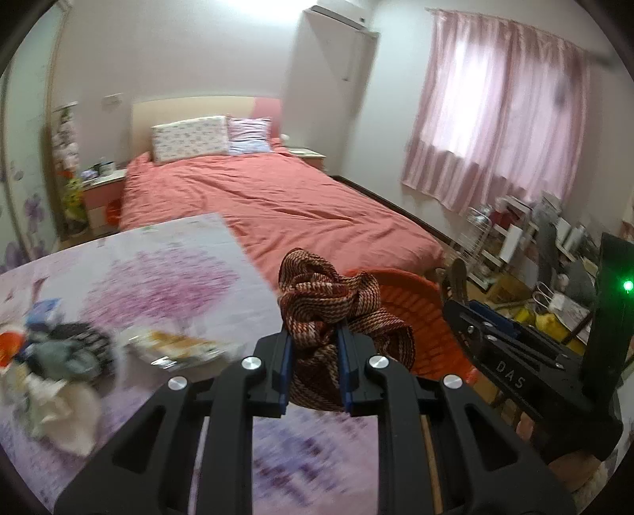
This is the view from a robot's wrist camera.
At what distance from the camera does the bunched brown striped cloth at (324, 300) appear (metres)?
about 0.107 m
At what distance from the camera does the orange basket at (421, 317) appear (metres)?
about 0.448 m
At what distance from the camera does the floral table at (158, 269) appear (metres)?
about 0.333 m
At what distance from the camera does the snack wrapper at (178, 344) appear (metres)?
about 0.224 m
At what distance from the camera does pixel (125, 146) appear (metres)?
about 1.443 m
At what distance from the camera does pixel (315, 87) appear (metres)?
about 2.275 m
